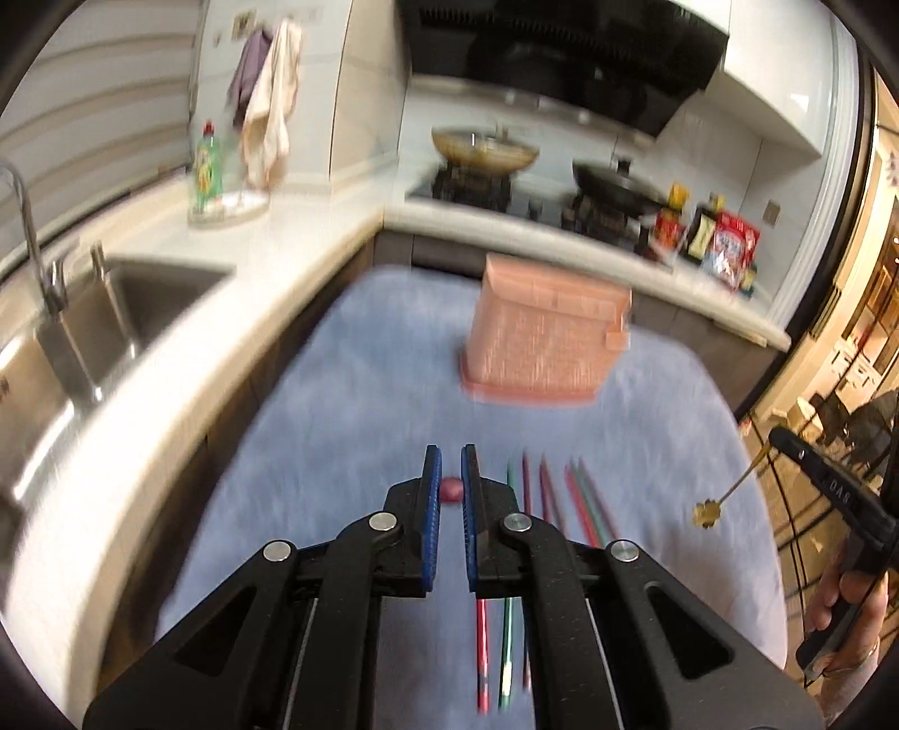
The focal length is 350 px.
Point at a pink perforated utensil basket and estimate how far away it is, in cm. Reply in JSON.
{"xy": [548, 336], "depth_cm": 34.8}
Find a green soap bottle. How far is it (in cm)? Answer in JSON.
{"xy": [207, 163], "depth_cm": 60.3}
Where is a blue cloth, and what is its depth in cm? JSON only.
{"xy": [348, 424], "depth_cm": 34.2}
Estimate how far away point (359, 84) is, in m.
0.620
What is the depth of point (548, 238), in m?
0.734
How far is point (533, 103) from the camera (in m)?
0.902
